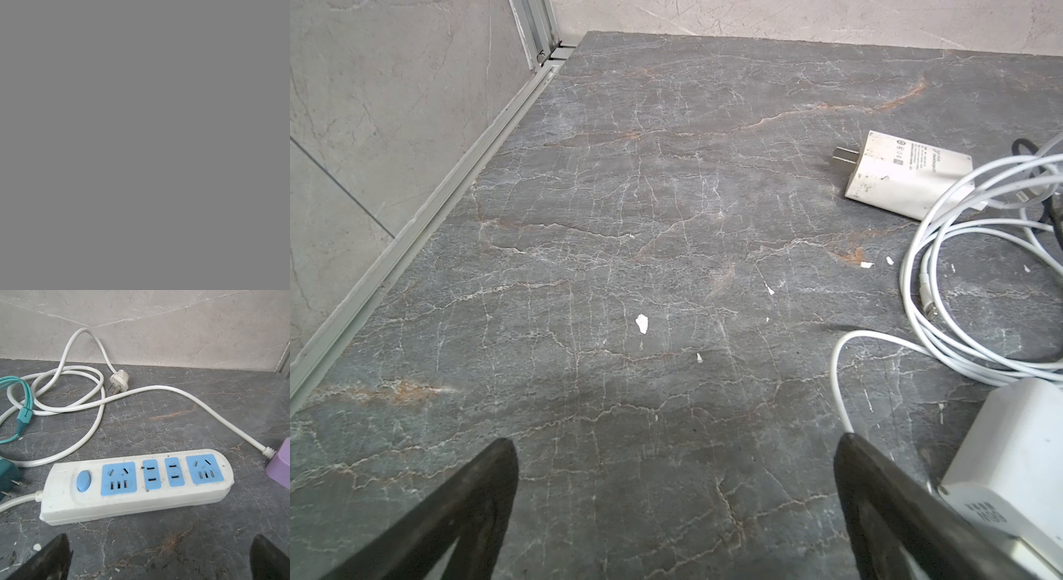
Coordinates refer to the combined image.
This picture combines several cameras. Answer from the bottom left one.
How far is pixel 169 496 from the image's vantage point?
0.176 meters

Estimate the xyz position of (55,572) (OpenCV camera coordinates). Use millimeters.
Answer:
(-39, 57, 84)

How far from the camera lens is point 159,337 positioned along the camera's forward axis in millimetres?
401

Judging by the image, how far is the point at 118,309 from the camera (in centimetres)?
37.3

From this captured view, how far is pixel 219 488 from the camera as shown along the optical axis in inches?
7.05

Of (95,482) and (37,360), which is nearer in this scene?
(95,482)

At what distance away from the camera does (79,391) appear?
339 mm

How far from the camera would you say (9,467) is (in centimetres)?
20.6

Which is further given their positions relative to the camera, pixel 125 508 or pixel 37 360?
pixel 37 360

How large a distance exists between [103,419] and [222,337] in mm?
313

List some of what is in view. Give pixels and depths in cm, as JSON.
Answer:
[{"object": "white power strip", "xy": [137, 484], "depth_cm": 18.4}]

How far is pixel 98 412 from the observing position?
11.86 inches

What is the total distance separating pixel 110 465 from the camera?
20.0 centimetres

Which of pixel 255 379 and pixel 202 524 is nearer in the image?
pixel 202 524

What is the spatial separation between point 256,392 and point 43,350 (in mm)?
465

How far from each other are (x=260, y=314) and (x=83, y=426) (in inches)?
15.88

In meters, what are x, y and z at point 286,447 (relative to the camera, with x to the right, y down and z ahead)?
(0.174, 0.014, 0.208)

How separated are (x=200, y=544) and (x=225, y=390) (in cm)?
26.9
